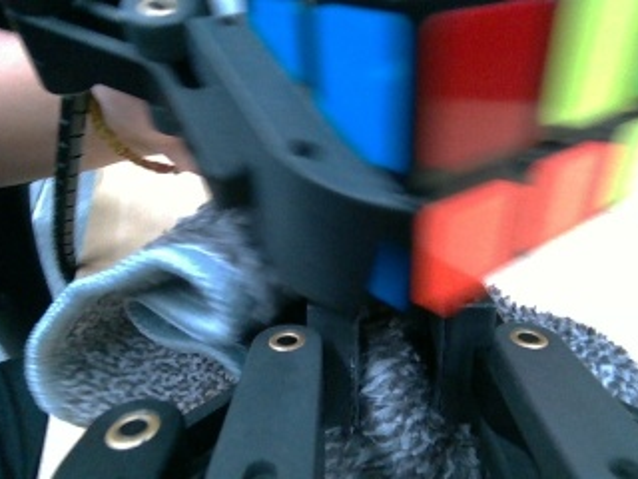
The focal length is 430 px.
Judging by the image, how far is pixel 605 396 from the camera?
6.7cm

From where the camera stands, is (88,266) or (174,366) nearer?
(174,366)

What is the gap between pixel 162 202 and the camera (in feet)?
1.076

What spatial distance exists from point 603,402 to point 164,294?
0.316 feet

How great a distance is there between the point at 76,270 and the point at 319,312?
241 mm

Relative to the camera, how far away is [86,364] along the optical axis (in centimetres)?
12.4

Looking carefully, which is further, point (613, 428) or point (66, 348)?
point (66, 348)

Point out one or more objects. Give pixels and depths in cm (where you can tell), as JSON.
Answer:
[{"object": "fuzzy grey cloth", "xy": [391, 410], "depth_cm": 9.6}, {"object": "blurred cube", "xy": [481, 130]}]

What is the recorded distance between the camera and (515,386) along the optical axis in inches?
2.87

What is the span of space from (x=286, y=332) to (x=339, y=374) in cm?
1.5

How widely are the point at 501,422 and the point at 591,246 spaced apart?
8.23 inches

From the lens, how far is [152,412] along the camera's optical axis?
74 mm

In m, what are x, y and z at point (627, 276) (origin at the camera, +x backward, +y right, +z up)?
(-0.225, 0.168, -0.020)

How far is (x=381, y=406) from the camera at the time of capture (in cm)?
9.6

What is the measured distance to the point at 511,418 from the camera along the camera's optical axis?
0.248 feet

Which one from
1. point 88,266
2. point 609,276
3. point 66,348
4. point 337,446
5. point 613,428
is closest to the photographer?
point 613,428

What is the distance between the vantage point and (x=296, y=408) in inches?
2.70

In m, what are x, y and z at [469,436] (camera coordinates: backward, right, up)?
(-0.098, 0.035, -0.045)
